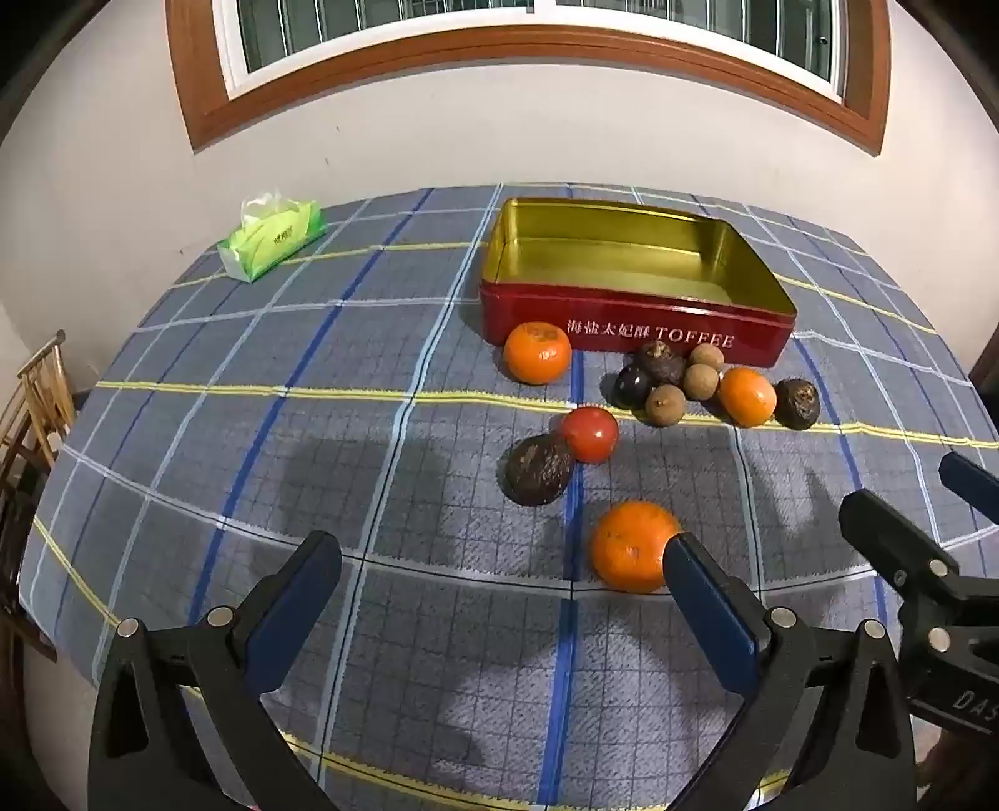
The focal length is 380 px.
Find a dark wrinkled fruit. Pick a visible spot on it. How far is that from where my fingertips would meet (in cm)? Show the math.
Where the fingertips would meet: pixel (500, 522), depth ≈ 13.1 cm
Dark wrinkled fruit: pixel (539, 466), depth ≈ 18.0 cm
Forward = object depth − fingertip depth = 18.0 − 13.1 = 4.9 cm
Right of the fingertips ≈ 1.8 cm
Down from the fingertips ≈ -1.4 cm
Straight-line distance = √(forward² + right² + down²) = √(4.9² + 1.8² + (-1.4)²) = 5.4 cm
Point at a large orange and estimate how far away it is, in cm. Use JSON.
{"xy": [629, 539], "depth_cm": 14.7}
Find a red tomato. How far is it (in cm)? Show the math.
Position in the image: (587, 429)
Edge pixels: (578, 408), (606, 458)
Apparent size = √((606 − 578)² + (458 − 408)²) = 57 px
True size ≈ 3.0 cm
Depth = focal length × true size / apparent size = 380 × 3.0 / 57 = 20.0 cm
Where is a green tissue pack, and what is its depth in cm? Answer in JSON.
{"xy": [275, 226], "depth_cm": 37.5}
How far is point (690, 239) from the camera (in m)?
0.34
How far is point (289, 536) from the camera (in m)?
0.18
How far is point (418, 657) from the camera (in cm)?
14.7
